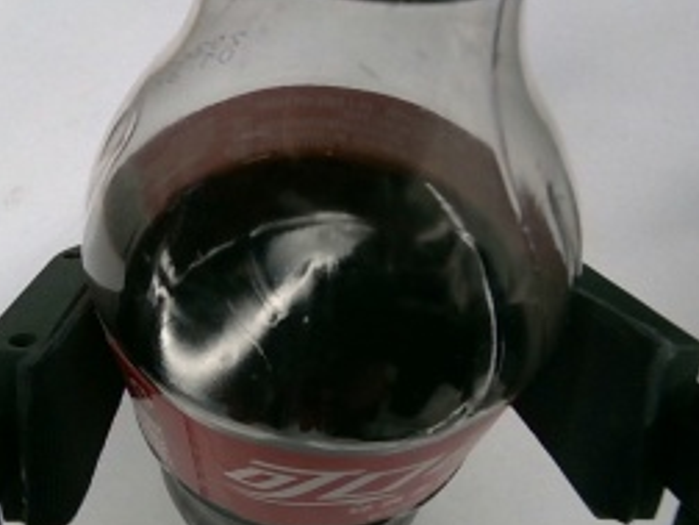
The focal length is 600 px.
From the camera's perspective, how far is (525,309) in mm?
81

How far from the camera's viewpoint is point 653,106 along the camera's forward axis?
31.3cm

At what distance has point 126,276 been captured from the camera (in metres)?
0.074

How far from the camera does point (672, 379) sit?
8.0cm

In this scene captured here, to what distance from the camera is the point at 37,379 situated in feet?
0.221

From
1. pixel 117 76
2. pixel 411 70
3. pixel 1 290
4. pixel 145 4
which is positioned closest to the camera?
pixel 411 70

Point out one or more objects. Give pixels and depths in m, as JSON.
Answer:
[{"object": "cola bottle", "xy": [331, 318], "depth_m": 0.070}]

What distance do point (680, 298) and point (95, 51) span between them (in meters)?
0.289

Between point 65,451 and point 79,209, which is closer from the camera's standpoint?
point 65,451

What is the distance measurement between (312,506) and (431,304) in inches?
1.35

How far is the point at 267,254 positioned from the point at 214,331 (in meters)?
0.011

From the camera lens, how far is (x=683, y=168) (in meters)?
0.289

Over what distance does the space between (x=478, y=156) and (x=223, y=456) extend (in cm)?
4.9

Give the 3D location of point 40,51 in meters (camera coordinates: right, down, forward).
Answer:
(-0.160, -0.110, 0.295)

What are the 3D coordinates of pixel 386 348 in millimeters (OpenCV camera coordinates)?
(4, 10, 71)

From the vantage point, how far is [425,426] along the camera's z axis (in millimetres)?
73

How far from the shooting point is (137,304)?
0.073 metres

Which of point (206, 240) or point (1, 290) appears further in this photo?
point (1, 290)
